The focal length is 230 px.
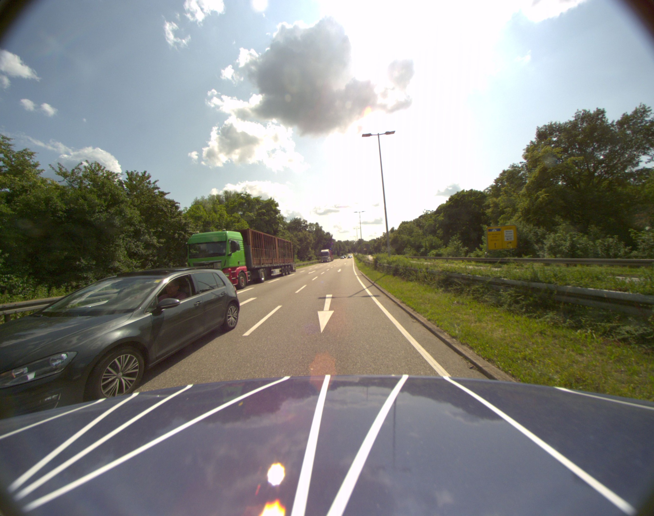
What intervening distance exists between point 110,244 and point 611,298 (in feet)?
62.1

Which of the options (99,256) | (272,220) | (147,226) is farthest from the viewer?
(272,220)

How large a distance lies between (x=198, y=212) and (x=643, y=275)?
35.4 m

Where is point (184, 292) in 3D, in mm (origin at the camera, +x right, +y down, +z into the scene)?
(-2589, 568, 4136)

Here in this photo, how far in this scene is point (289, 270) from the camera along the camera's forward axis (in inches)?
996

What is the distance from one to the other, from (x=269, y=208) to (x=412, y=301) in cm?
4159

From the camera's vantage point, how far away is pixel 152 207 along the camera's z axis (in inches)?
661

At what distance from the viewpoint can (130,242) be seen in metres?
14.8

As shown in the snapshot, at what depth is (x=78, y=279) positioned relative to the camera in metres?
11.5

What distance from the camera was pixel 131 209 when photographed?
1486cm

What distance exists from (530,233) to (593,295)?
2424 centimetres

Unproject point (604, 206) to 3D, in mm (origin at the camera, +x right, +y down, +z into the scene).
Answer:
(27513, -5409, 22841)

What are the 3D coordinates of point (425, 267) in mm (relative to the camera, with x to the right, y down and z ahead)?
(4486, 315, 10630)

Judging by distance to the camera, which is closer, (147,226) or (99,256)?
(99,256)

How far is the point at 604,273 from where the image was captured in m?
12.0

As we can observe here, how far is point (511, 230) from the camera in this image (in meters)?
21.8

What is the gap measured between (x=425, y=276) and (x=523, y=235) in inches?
774

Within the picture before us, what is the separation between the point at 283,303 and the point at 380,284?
539 cm

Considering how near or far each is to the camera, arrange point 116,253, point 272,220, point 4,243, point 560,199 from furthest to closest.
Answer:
point 272,220 > point 560,199 > point 116,253 > point 4,243

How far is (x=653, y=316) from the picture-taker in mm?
2787

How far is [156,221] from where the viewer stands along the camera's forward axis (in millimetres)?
16964

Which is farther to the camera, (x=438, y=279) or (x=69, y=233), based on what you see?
(x=69, y=233)

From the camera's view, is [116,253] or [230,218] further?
[230,218]
